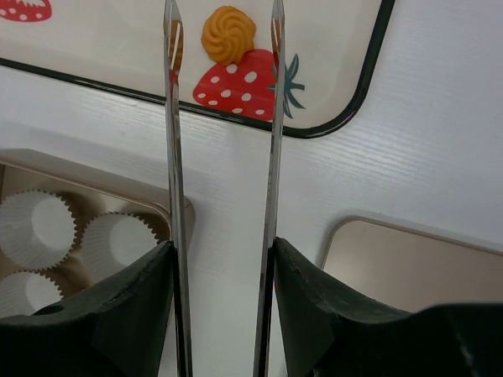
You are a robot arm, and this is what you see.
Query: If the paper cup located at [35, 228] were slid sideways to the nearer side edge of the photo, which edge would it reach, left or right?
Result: left
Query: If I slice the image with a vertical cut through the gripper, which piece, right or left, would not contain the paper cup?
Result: right
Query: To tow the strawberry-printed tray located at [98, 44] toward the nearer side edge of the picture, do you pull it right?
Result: no
